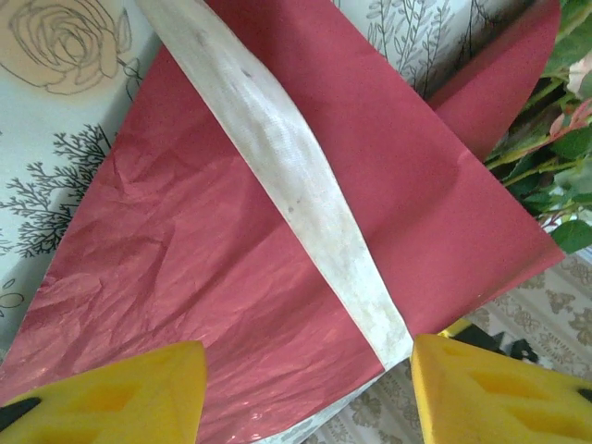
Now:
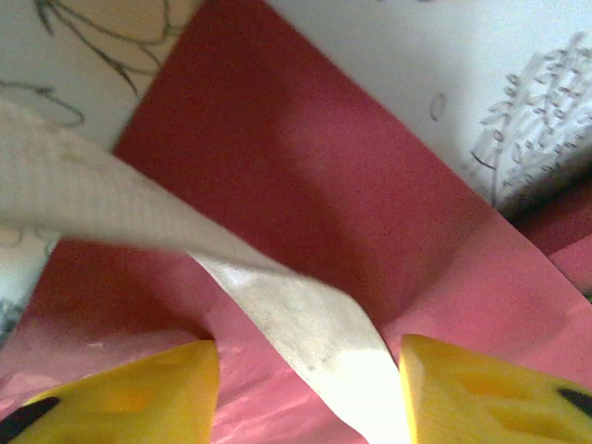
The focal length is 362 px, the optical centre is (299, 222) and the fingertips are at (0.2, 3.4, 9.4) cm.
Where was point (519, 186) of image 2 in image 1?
[408, 77]
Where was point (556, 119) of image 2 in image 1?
[415, 20]
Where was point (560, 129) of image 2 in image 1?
[420, 29]
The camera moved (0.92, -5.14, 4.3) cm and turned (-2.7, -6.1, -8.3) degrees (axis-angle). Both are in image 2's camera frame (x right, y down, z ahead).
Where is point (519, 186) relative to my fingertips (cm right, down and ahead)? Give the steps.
Same point in image 1: (408, 77)
Lens distortion: small
Corrected for the turn = (408, 77) rotated by (2.7, 6.1, 8.3) degrees = (477, 72)
Disparity in y = 72 - 186 = -114 px
Pixels from centre = 72 - 222 = -150 px
Depth = (focal length · move down - pixels from centre · move ahead) / disparity = (362 · (-5.14) - (-150) · 4.3) / (-114) = (-1860.68 - (-645)) / (-114) = -1215.68 / (-114) = 10.7 cm
Right of the camera = (x - centre x) · depth / focal length = (519 - 299) · 10.7 / 362 = 6.5 cm
Down from the camera = (y - centre y) · depth / focal length = (186 - 222) · 10.7 / 362 = -1.1 cm
From the fingertips = (right, down, depth) - fingertips = (6.5, -1.1, 10.7) - (0.2, 3.4, 9.4) = (6.3, -4.5, 1.3) cm
Would closing now pinch that exact spot? no
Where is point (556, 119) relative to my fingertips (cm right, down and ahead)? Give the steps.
Same point in image 1: (415, 20)
Lens distortion: small
Corrected for the turn = (415, 20) rotated by (2.7, 6.1, 8.3) degrees = (495, 10)
Disparity in y = 10 - 119 = -109 px
Pixels from centre = 10 - 222 = -212 px
Depth = (focal length · move down - pixels from centre · move ahead) / disparity = (362 · (-5.14) - (-212) · 4.3) / (-109) = (-1860.68 - (-911.6)) / (-109) = -949.08 / (-109) = 8.7 cm
Right of the camera = (x - centre x) · depth / focal length = (556 - 299) · 8.7 / 362 = 6.2 cm
Down from the camera = (y - centre y) · depth / focal length = (119 - 222) · 8.7 / 362 = -2.5 cm
From the fingertips = (right, down, depth) - fingertips = (6.2, -2.5, 8.7) - (0.2, 3.4, 9.4) = (6.0, -5.9, -0.7) cm
Would closing now pinch that exact spot? no
